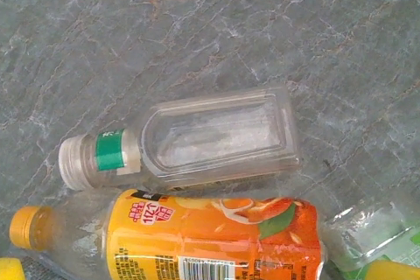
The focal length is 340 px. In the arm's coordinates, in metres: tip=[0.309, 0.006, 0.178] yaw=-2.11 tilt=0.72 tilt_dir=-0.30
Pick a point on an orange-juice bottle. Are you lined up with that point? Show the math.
Orange-juice bottle: at (211, 245)
Going straight down, the gripper lands at: (231, 252)
Error right in the picture ≈ -0.011 m
Error up in the picture ≈ 0.004 m
Picture right, in the arm's axes = (cos(yaw), sin(yaw)) = (cos(-2.11), sin(-2.11)) = (-0.513, -0.858)
Picture up, in the arm's axes = (-sin(yaw), cos(yaw)) = (0.858, -0.513)
Move = error right × picture right + error up × picture up = -0.011 × (-0.513, -0.858) + 0.004 × (0.858, -0.513) = (0.009, 0.007) m
New position = tip + move = (0.309, 0.006) + (0.009, 0.007) = (0.318, 0.013) m
Distance to move = √(0.009² + 0.007²) = 0.011 m
Lined up (within 0.02 m)? 0.011 < 0.02, so yes
